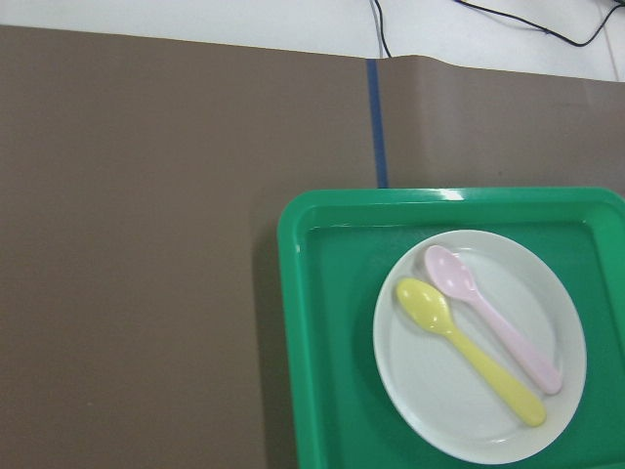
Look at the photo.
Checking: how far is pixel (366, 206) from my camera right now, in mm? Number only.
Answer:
366
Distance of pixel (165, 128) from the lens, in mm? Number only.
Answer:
387
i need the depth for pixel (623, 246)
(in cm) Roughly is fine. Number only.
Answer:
42
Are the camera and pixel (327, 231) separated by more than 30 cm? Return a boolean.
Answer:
true
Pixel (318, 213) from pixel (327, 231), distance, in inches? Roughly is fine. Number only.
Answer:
1
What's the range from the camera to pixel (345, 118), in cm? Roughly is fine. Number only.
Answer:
42
